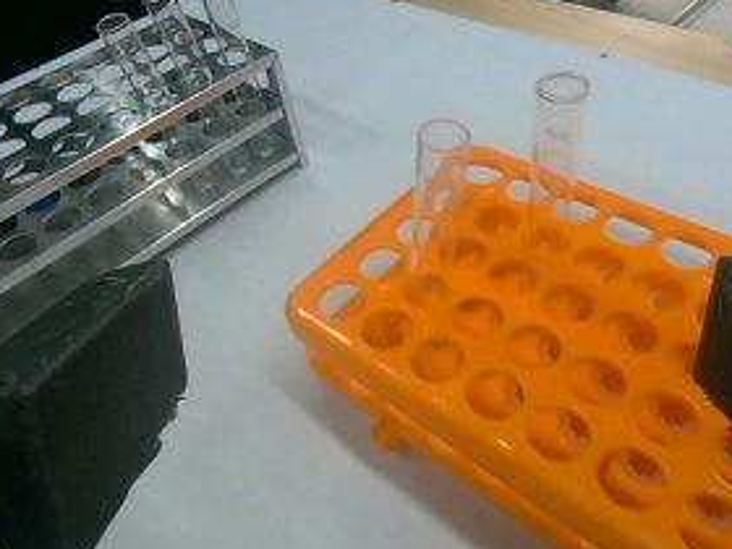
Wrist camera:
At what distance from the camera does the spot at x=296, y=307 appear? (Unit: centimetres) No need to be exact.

~21 cm

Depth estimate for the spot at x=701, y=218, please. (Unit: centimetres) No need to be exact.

~27 cm

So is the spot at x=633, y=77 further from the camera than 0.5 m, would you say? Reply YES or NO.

NO

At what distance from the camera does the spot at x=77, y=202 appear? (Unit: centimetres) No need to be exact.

~29 cm

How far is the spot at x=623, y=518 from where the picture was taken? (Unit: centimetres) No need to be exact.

~14 cm

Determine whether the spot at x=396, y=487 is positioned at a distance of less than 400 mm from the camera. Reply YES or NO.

YES

